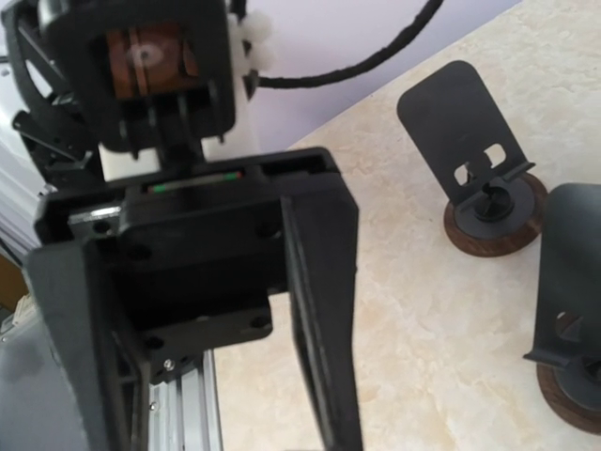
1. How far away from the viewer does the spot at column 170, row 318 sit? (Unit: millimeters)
162
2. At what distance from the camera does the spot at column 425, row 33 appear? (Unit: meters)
0.63
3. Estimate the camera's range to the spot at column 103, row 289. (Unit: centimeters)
13
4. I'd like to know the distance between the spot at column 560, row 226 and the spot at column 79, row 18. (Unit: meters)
0.24
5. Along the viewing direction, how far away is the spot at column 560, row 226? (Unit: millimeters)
234
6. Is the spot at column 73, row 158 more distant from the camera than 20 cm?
Yep
